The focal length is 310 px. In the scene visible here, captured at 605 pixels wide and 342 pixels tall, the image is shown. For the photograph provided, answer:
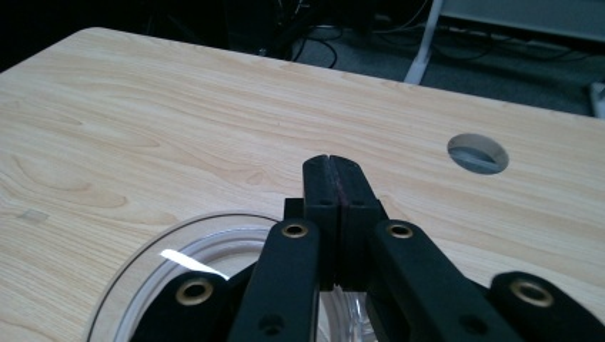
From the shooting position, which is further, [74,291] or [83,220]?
[83,220]

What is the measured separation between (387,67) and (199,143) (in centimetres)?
128.9

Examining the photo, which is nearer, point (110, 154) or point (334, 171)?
point (334, 171)

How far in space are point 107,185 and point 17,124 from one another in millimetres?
155

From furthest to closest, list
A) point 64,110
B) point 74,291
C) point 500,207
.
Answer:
point 64,110 → point 500,207 → point 74,291

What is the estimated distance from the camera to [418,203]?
9.36 inches

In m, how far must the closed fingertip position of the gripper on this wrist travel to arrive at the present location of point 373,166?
0.160

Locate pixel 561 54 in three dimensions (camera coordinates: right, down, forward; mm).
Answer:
(1167, -523, 1385)

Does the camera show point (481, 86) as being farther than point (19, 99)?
Yes

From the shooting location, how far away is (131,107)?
1.081 ft

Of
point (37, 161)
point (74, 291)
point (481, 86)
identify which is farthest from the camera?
point (481, 86)

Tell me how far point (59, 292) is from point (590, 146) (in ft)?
1.407

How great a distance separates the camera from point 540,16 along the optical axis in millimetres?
1165

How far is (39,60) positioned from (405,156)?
472mm

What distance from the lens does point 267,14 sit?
129.4 centimetres

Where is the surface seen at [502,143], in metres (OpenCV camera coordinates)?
(0.179, -0.025, 0.274)

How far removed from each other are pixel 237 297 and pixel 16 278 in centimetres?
23.9

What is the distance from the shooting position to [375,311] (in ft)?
0.239

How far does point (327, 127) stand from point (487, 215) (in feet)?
0.497

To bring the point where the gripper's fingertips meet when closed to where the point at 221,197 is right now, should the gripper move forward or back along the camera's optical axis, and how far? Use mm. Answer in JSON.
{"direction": "forward", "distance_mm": 136}

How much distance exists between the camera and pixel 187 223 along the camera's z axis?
234mm

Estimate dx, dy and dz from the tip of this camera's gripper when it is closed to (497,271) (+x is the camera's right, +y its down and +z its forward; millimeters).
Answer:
(119, 59, 89)

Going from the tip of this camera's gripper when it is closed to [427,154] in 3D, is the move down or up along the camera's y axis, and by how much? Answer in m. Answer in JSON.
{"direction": "up", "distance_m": 0.021}

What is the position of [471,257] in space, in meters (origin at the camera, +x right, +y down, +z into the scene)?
(0.114, 0.058, 0.208)

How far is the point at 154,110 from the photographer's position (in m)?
0.324

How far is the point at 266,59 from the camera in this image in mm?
382

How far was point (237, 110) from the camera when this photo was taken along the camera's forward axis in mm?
319
